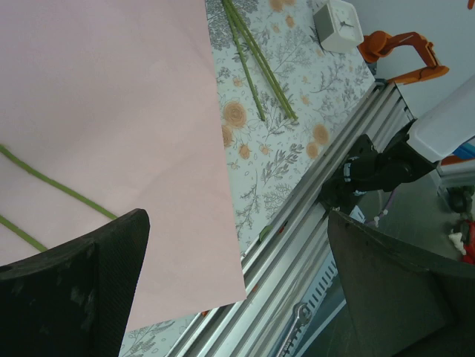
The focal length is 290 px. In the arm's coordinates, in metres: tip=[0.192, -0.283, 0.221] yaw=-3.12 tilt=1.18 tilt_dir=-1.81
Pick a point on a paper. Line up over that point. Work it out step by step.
Paper: at (109, 109)
Spot straight below the gripper: (138, 233)
Error right in the picture ≈ -0.045 m
Error up in the picture ≈ 0.135 m
Picture right, in the arm's axes = (cos(yaw), sin(yaw)) = (cos(-3.12), sin(-3.12)) = (-1.000, -0.022)
Picture up, in the arm's axes = (-sin(yaw), cos(yaw)) = (0.022, -1.000)
Move = error right × picture right + error up × picture up = -0.045 × (-1.000, -0.022) + 0.135 × (0.022, -1.000) = (0.048, -0.134) m
Target = tip + move = (0.192, -0.283) + (0.048, -0.134) = (0.240, -0.417) m
Distance to move = √(0.048² + (-0.134)²) = 0.142 m
Already lined up (within 0.02 m)? 0.142 ≥ 0.02, so no
